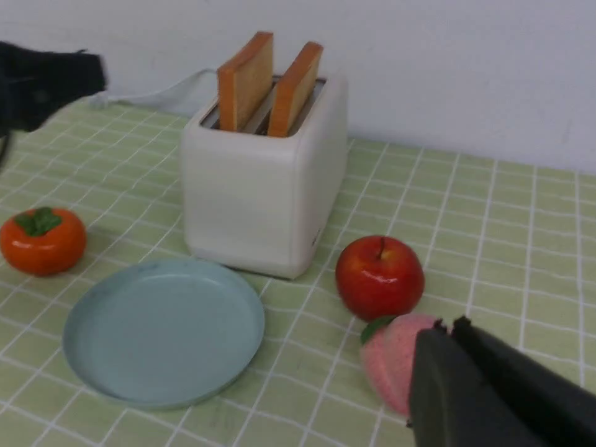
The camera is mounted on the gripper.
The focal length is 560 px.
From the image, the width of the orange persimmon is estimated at 4 inches.
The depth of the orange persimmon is 23 inches.
